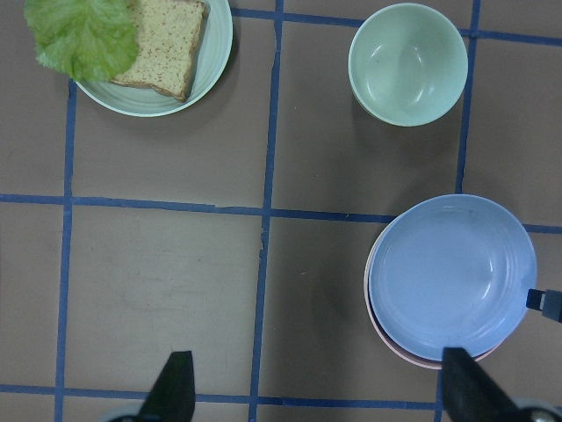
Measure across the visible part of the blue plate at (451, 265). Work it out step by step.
Real size ≈ 20.1 cm
Opposite edges: (368, 288), (535, 264)
Size in the image = √((535 - 368)² + (288 - 264)²) = 169 px
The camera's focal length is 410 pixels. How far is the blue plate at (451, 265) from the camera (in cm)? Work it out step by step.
Depth = focal length × real size / size in the image = 410 × 20.1 / 169 = 48.8 cm
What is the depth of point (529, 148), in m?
0.523
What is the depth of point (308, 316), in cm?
51.8
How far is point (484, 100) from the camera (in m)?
0.517
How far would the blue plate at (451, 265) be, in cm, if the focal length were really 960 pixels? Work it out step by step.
Depth = focal length × real size / size in the image = 960 × 20.1 / 169 = 114.2 cm
